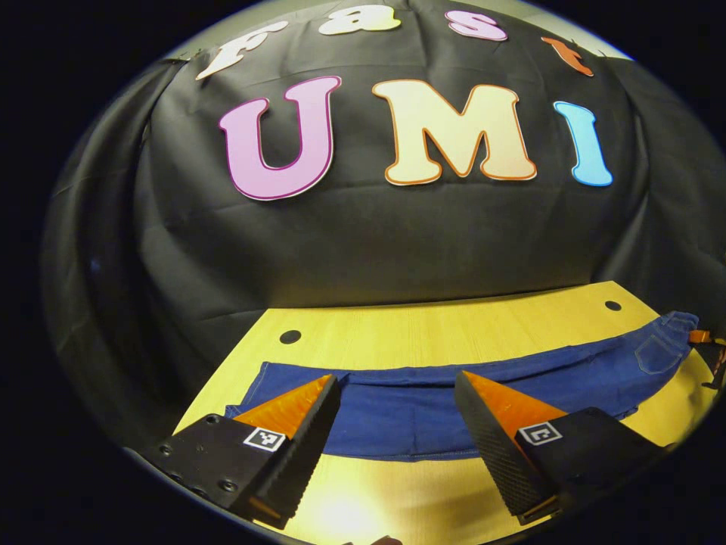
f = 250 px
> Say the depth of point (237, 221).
roughly 0.524 meters
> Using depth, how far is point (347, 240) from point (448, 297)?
roughly 0.292 meters
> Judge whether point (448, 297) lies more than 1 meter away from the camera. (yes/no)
no
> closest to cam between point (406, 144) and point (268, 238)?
point (406, 144)
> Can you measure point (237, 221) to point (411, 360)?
roughly 0.522 meters
